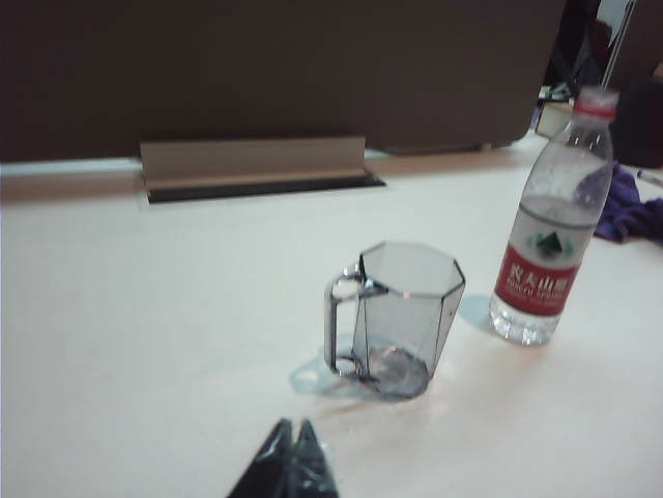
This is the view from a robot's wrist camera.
### Estimate how far from the lens the mug at 403,316 is. In centimeters, please.
approximately 33.1 cm

### Estimate how far from the lens the bottle at 549,222 is. In centimeters, please.
approximately 39.2 cm

### Estimate how far from the lens the surface at 105,255 is. In centimeters, please.
approximately 52.0 cm

### Estimate how far from the lens the surface at 589,316 is. In centimeters, please.
approximately 50.1 cm

### Estimate how far from the lens the surface at 515,346 is. In centimeters, please.
approximately 44.7 cm

### Estimate how far from the lens the surface at 226,284 is. In centimeters, please.
approximately 49.1 cm

### Q: distance between the surface at 105,255 and the bottle at 549,222 in centimeters?
approximately 45.2 cm

### I want to know how far the mug at 403,316 is from the surface at 569,242. In centimeters, please.
approximately 16.9 cm

